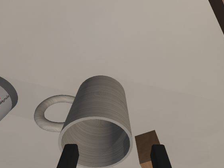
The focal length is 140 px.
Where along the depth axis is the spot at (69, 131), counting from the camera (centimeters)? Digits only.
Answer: 17.0
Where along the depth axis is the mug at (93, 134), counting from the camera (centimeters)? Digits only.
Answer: 20.0
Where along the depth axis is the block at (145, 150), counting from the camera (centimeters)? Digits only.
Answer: 23.0
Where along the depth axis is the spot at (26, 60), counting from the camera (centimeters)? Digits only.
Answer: 19.8
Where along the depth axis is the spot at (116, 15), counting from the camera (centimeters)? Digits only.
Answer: 17.2
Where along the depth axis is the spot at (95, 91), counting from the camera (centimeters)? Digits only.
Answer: 16.8
